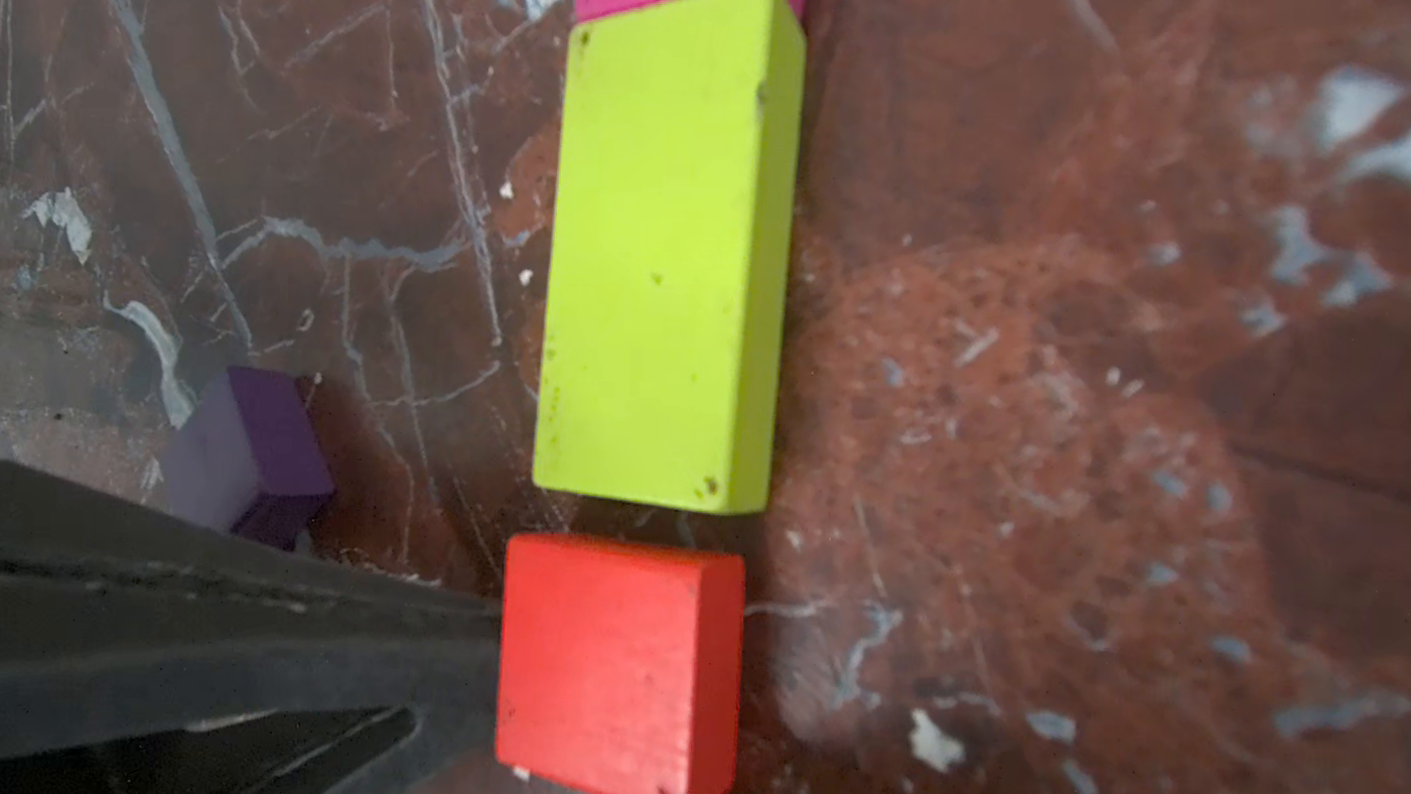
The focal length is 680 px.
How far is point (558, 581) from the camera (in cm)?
9.0
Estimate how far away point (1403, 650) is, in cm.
6.1
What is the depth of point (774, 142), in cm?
8.4
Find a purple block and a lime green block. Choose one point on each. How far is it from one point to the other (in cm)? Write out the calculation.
Purple block: pixel (243, 465), depth: about 12.9 cm
Lime green block: pixel (686, 74), depth: about 8.4 cm
Offset in the image plane: about 9.3 cm
Depth offset = 12.9 - 8.4 = 4.5 cm
Distance = sqrt(offset in the image plane^2 + depth offset^2) = sqrt(9.3^2 + 4.5^2) = 10.3 cm
